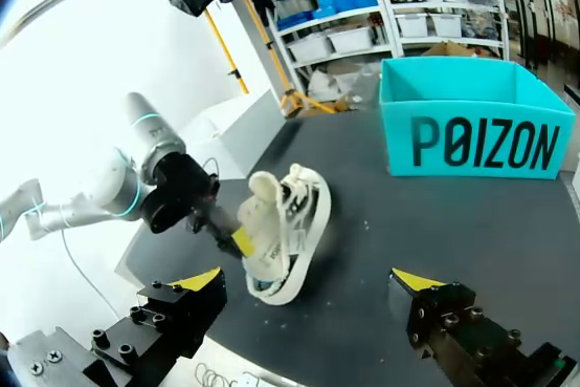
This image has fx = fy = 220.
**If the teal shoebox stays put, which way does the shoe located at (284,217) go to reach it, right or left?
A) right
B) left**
A

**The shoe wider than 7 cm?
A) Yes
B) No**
A

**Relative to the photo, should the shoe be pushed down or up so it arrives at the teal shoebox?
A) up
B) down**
A

